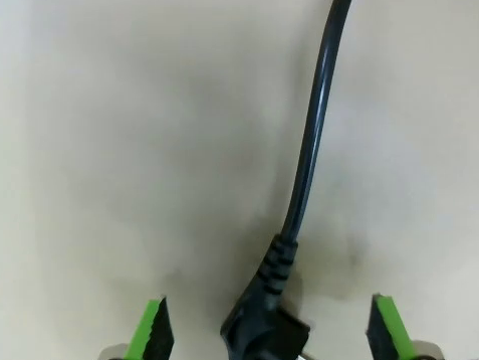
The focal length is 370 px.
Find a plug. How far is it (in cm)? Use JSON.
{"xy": [265, 339], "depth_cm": 14.4}
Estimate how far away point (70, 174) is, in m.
0.151
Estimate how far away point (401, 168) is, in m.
0.152
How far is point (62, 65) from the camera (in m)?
0.138
